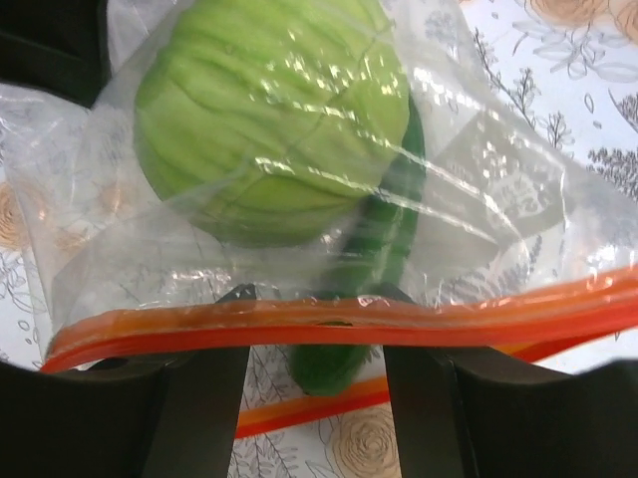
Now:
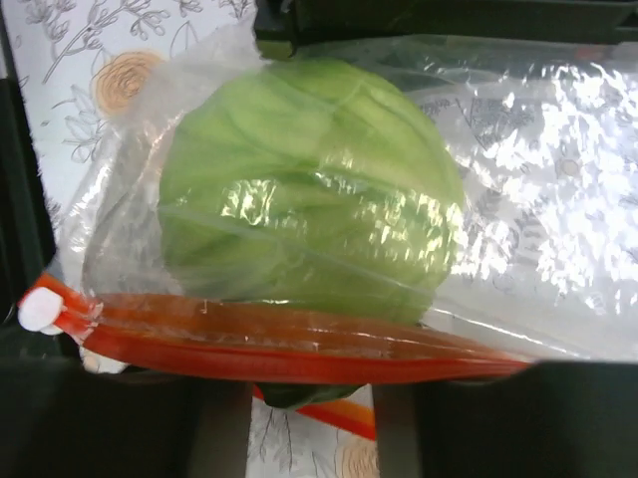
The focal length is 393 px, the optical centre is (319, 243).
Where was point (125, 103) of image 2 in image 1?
[17, 229]
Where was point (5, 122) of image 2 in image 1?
out of view
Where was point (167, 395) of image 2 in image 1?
on the gripper
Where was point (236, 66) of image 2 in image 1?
[99, 152]
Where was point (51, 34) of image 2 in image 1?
out of view
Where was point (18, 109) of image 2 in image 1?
out of view
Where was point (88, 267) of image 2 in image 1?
hidden
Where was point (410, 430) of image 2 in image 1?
on the gripper
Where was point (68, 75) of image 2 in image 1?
out of view
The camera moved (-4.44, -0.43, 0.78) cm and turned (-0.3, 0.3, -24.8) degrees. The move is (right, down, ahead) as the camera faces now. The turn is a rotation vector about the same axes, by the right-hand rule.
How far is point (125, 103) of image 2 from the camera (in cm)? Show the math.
Same point in image 1: (17, 229)
Lens distortion: small
With the camera's turn undone = (17, 229) rotated by (0.3, -0.3, 24.8) degrees = (48, 100)
Parallax in x = 48 - 125 = -77 px
Pixels from centre = 48 - 319 = -271 px
Depth = (focal length * move right - pixels from centre * move ahead) / parallax = (393 * (-4.44) - (-271) * 0.78) / (-77) = (-1744.92 - (-211.38)) / (-77) = -1533.54 / (-77) = 19.9 cm
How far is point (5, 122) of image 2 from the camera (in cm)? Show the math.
Same point in image 1: out of view, so can't triangulate
Depth ~ 19.7 cm
